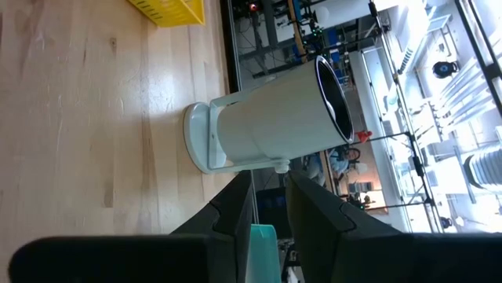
| forward reach from the gripper tips to the cylinder at pixel (290,122) | 17 centimeters |
| the cylinder at pixel (290,122) lateral offset from jaws | right by 3 centimeters |
